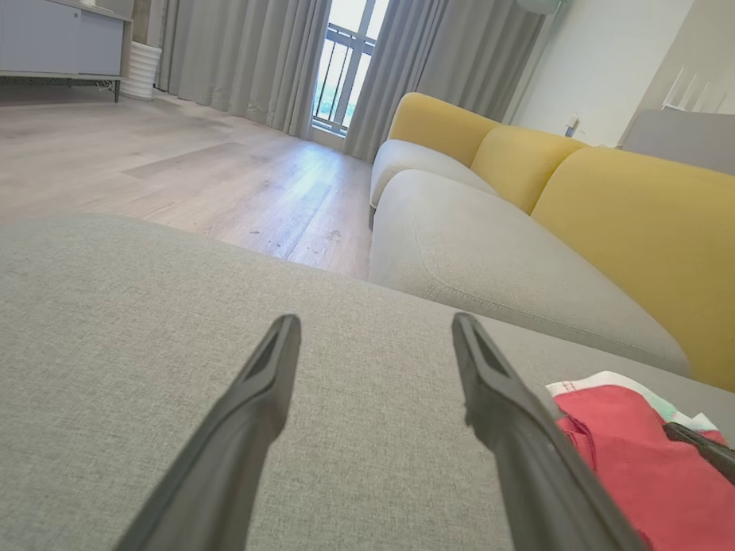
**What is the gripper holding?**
Nothing, it's empty

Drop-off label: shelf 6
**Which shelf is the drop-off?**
The drop-off is shelf 6.

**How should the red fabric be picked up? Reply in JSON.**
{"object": "red fabric", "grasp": "pinch a raised fold", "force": "gentle", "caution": "avoid catching the dark object lying on it"}

**Can you tell me which is farther away, the spot at (283, 175) or the spot near (698, 255)?**
The spot at (283, 175) is further.

**Which is closer to the camera if you compare the spot at (700, 71) and the spot at (242, 347)?**
It's the spot at (242, 347).

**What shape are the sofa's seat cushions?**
Rounded and puffy

